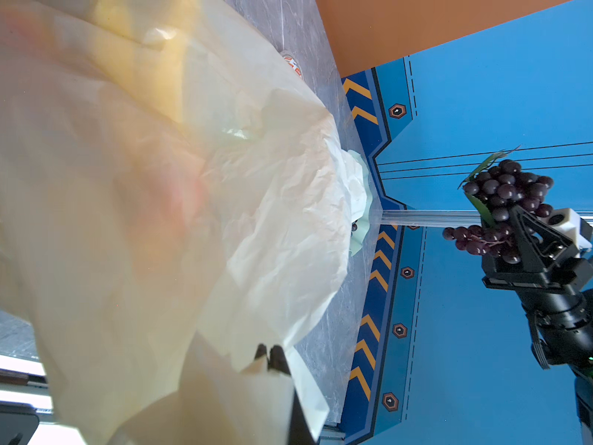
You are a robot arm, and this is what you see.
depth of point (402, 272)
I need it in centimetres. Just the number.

97.2

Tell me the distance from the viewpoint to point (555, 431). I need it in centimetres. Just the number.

65.2

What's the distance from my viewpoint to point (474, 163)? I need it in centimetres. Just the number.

79.4

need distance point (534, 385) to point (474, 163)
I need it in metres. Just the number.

0.558

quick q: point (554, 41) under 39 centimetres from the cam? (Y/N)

N

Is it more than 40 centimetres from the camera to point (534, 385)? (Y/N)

Y

